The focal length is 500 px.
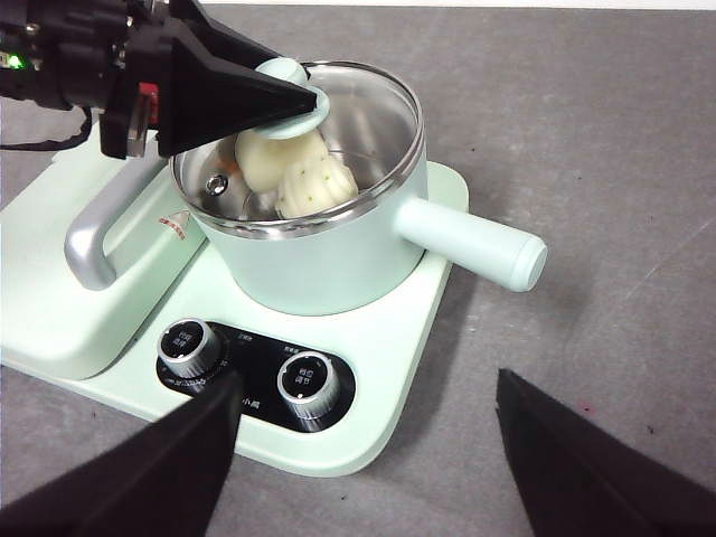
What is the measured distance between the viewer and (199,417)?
0.318ft

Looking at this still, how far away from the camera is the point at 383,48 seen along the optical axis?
65.5cm

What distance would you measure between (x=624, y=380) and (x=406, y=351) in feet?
0.491

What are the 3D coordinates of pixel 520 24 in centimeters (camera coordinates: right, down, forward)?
(19.5, -30.8, 64.4)

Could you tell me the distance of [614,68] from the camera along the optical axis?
55.4 cm

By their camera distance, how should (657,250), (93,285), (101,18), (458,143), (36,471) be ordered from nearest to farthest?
1. (101,18)
2. (93,285)
3. (36,471)
4. (657,250)
5. (458,143)

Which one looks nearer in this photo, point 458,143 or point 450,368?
point 450,368

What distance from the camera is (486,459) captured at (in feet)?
1.038

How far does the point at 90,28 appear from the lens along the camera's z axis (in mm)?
228

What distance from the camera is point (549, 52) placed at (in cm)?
59.2

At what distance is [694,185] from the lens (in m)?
0.432

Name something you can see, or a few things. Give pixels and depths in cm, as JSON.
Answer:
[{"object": "mint-green cylindrical steamer pot", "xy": [324, 242], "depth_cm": 28.3}, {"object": "long straight green handle", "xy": [470, 242], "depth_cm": 27.8}, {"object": "smooth cream block-shaped bun", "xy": [270, 156], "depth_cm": 34.7}, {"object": "grey counter", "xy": [628, 134], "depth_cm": 48.4}]

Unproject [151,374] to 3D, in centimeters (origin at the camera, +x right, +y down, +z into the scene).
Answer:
(-13.8, 6.9, 32.5)

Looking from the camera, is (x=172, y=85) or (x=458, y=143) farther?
(x=458, y=143)

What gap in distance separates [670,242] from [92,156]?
0.483 meters

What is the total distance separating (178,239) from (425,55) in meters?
0.416

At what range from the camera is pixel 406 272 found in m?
0.342

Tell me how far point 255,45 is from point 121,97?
0.320 feet
